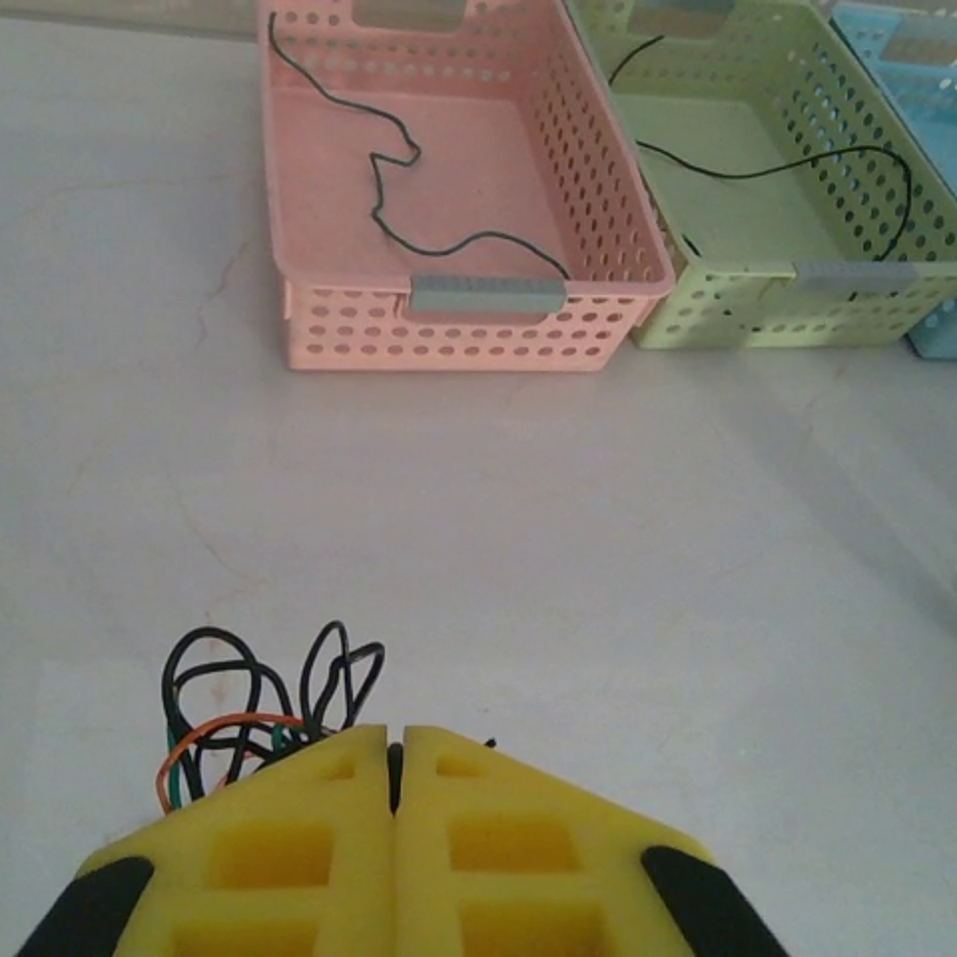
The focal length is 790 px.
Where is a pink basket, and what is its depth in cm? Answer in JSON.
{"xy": [501, 98], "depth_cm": 59.6}
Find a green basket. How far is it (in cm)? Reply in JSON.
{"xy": [750, 84], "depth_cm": 63.3}
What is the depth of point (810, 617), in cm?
40.7
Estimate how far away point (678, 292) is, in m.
0.437
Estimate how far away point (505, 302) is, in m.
0.387
